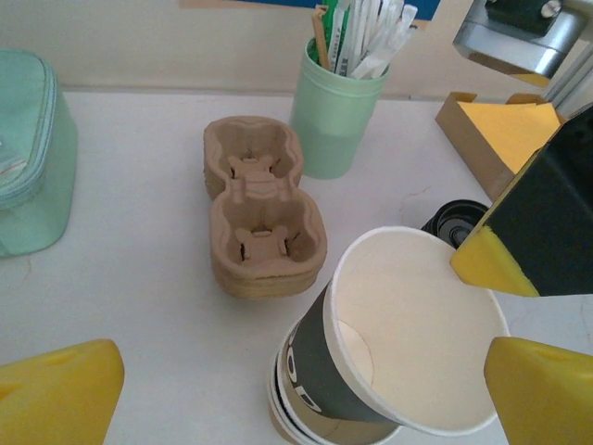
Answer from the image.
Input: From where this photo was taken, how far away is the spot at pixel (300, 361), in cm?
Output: The camera is 19.1 cm from the spot at pixel (300, 361).
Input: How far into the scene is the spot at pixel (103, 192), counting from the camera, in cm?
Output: 43.2 cm, roughly.
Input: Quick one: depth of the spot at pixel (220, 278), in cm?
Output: Maybe 32.2 cm.
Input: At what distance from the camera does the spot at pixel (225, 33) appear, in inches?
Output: Close to 21.9 in.
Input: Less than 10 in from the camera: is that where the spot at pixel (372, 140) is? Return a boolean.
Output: false
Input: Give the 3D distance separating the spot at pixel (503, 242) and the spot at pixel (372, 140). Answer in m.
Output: Around 0.470 m, point to point.
